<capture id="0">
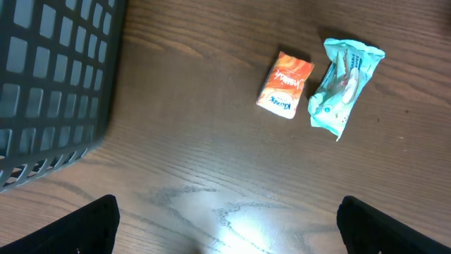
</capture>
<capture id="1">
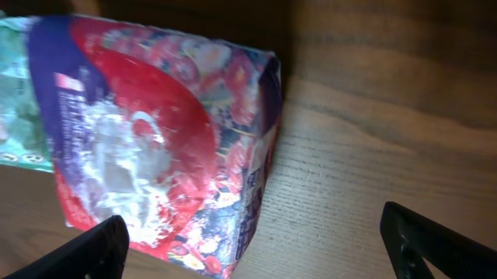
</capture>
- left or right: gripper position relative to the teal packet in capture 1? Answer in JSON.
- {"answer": "right"}
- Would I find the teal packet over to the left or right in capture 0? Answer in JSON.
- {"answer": "right"}
